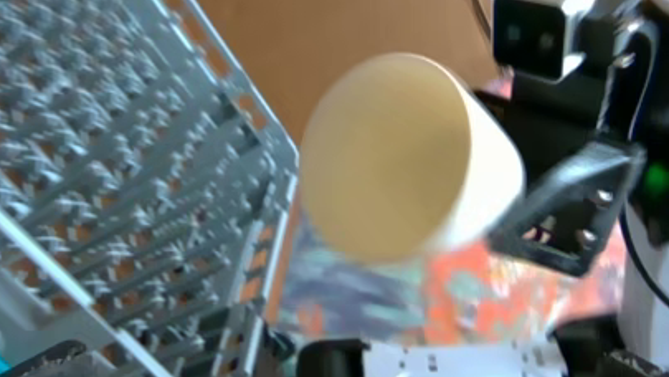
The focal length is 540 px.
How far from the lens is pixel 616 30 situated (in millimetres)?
239

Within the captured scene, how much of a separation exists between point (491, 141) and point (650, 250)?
0.28 m

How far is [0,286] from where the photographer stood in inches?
13.92

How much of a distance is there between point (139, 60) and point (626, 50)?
576 millimetres

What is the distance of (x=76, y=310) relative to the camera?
14.28 inches

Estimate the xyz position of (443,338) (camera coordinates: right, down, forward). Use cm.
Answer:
(25.0, 34.1, 122.4)

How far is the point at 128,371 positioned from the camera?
1.283ft

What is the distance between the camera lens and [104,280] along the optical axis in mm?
504

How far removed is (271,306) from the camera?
0.80m

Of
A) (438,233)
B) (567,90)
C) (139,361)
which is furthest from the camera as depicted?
(139,361)

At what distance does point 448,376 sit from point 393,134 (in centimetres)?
38.1

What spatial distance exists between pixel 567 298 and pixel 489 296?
16.8cm

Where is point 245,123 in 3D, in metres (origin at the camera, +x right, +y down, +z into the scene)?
(-0.132, -0.098, 0.805)

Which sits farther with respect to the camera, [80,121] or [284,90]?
[284,90]

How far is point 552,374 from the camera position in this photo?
1.646 feet

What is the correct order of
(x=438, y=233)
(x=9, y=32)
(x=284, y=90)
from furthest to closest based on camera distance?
(x=284, y=90) → (x=9, y=32) → (x=438, y=233)

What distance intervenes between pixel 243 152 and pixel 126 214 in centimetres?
25.5

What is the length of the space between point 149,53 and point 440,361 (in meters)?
0.53

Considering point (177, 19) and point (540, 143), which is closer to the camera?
point (540, 143)

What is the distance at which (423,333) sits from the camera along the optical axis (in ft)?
4.00

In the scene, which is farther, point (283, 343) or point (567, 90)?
point (283, 343)

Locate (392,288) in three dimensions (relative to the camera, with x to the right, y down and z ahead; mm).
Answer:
(127, 218, 1174)

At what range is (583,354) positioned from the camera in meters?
0.51
